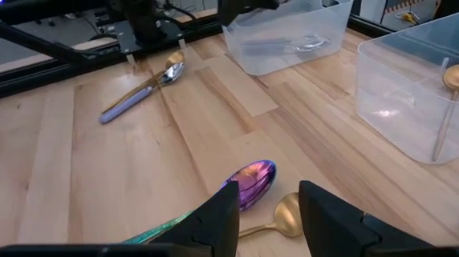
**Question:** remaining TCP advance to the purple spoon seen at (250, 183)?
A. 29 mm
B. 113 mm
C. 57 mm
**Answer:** B. 113 mm

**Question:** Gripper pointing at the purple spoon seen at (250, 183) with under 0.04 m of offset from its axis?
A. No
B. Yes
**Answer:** A. No

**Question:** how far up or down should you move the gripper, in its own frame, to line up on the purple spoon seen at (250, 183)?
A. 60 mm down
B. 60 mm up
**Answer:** A. 60 mm down

